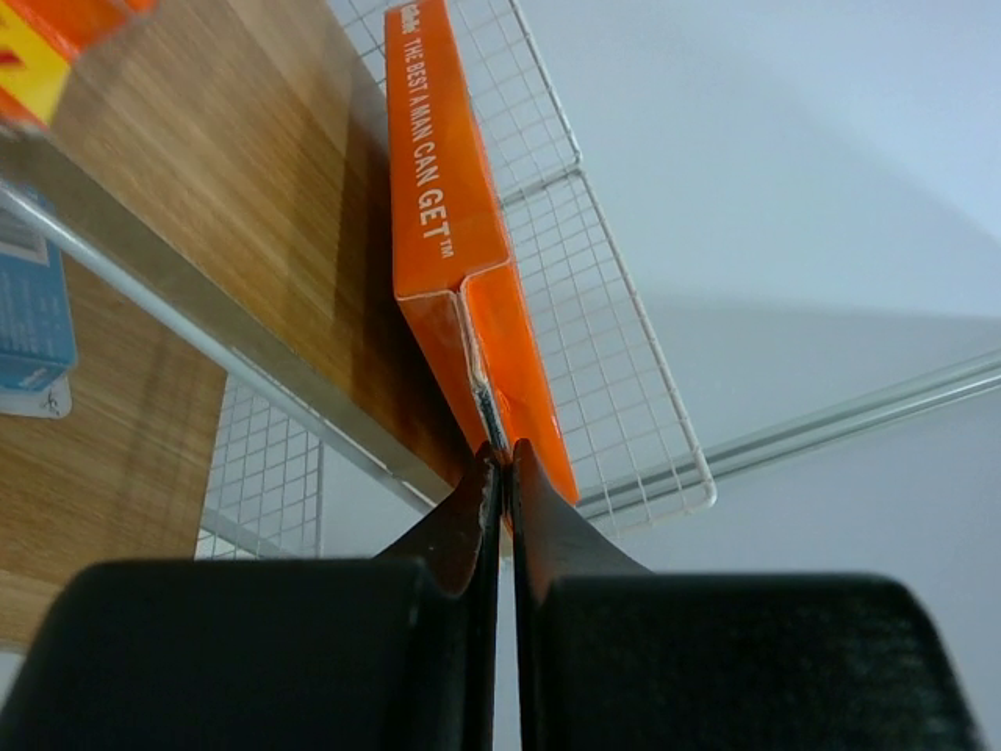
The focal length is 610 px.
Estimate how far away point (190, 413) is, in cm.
31.0
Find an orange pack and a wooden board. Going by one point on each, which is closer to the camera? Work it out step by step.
Orange pack: pixel (457, 285), depth ≈ 12.5 cm
Wooden board: pixel (102, 484), depth ≈ 25.0 cm
Depths: 12.5 < 25.0
Closer to the camera: orange pack
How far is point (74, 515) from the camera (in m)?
0.234
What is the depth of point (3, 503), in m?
0.214
